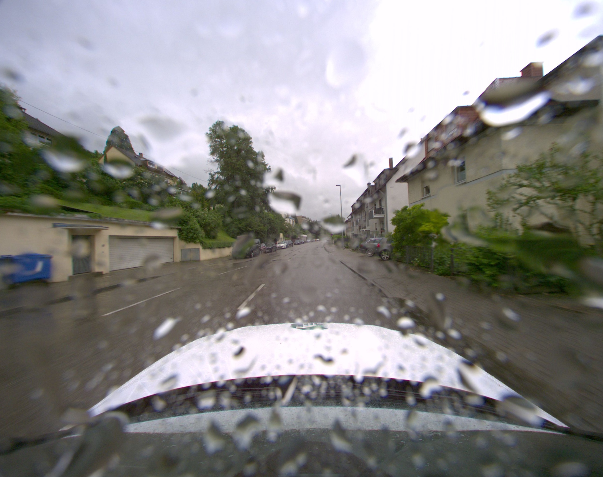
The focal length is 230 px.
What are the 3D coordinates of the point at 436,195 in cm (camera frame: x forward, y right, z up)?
(1508, 874, 277)

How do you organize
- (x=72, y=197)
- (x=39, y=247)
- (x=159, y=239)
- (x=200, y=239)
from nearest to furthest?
(x=39, y=247), (x=159, y=239), (x=200, y=239), (x=72, y=197)

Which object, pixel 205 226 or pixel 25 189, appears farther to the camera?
pixel 205 226

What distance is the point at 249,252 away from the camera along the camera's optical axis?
22178 mm

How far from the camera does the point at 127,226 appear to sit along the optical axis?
571 inches

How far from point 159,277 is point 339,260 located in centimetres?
1162

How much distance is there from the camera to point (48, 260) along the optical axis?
9846 mm

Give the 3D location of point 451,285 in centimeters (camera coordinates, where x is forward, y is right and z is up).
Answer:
(666, 429, -140)

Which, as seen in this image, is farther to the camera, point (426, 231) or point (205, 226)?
point (205, 226)

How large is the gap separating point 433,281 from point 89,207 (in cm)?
2832

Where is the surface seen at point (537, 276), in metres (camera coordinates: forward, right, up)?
(5.51, 5.66, -0.94)

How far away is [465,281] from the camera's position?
6.63 m

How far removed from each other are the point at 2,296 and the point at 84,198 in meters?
21.2

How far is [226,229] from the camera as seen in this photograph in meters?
35.8

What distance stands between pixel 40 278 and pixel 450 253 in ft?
52.0

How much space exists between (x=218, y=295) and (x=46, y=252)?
32.4 ft

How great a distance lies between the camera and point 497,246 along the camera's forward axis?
565 cm

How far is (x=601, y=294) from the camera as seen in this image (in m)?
5.50

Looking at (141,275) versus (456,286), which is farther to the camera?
(141,275)

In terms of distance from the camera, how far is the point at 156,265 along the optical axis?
17.6 m

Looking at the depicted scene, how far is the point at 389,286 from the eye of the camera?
7205mm

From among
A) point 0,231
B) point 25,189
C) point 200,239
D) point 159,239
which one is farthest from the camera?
point 200,239

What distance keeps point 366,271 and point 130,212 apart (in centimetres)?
2720
